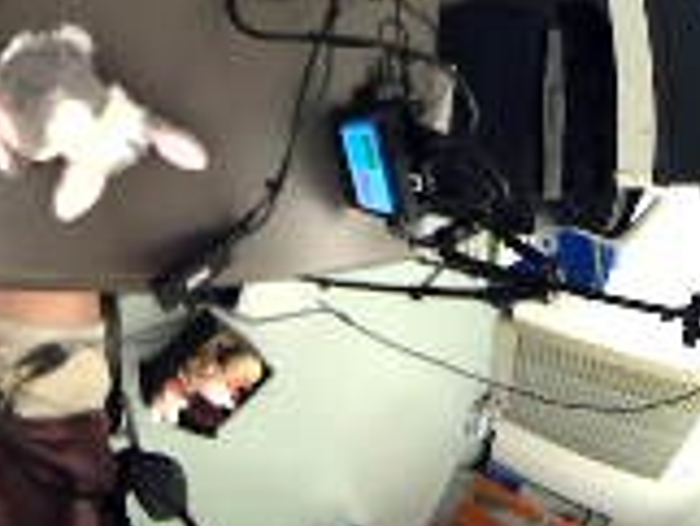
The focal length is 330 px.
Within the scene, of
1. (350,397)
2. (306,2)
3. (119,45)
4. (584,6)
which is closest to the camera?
(119,45)

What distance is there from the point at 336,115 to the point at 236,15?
180 millimetres

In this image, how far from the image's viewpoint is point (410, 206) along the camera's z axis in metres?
0.358

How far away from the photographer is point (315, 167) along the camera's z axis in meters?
0.391

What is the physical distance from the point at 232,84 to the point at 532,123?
661mm

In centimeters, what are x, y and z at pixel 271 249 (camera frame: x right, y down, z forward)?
(-9.4, -1.3, 39.6)

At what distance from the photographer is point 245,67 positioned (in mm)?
299

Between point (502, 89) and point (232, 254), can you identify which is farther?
point (502, 89)

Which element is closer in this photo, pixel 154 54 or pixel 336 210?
pixel 154 54

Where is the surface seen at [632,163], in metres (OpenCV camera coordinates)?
(0.562, -0.150, 0.502)

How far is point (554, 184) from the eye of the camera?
68.7cm

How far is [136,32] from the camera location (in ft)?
0.736

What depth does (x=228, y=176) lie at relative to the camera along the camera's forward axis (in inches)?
13.15

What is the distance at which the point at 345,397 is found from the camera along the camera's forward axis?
1.792m

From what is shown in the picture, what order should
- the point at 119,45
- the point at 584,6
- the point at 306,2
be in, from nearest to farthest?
the point at 119,45
the point at 306,2
the point at 584,6

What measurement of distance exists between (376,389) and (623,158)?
1.710 meters

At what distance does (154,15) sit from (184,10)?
32mm

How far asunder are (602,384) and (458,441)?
134.1 cm

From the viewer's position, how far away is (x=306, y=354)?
5.019 feet

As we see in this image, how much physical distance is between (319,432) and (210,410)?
0.791 metres

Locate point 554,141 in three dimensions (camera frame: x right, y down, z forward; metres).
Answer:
(0.472, -0.246, 0.638)

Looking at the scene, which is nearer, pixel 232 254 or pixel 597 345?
pixel 232 254

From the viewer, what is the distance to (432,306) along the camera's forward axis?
6.457 ft
